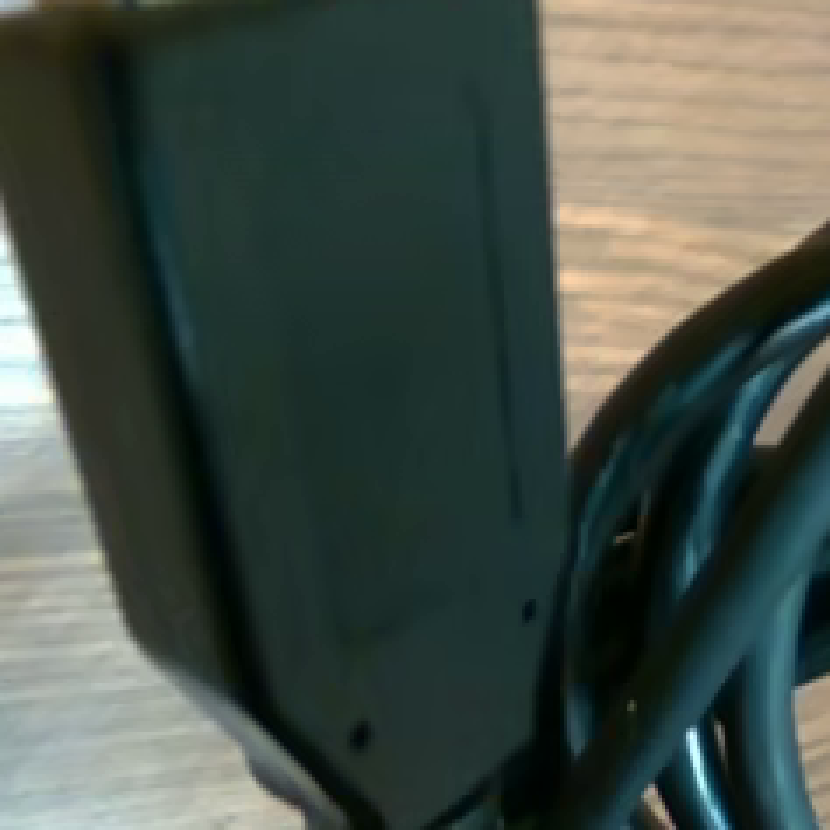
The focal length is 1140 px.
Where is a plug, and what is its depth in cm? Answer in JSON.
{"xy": [257, 113], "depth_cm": 5.3}
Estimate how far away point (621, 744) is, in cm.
7.8
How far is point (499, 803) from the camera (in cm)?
8.1
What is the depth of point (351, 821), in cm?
7.2
